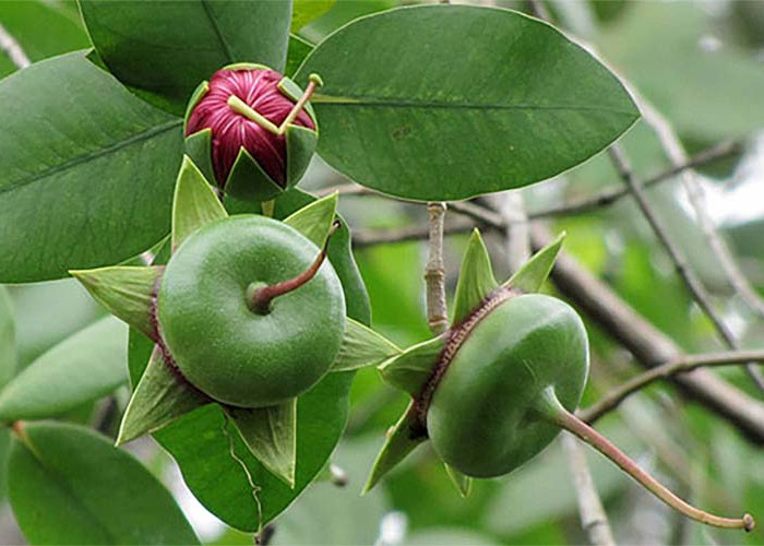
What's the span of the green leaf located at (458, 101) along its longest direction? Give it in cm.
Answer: roughly 8.5 centimeters
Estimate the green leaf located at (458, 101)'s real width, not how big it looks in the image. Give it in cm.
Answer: roughly 4.8 centimeters
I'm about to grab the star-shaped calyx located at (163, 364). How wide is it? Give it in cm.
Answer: roughly 7.8 centimeters
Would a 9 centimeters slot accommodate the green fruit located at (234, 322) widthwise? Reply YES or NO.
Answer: YES
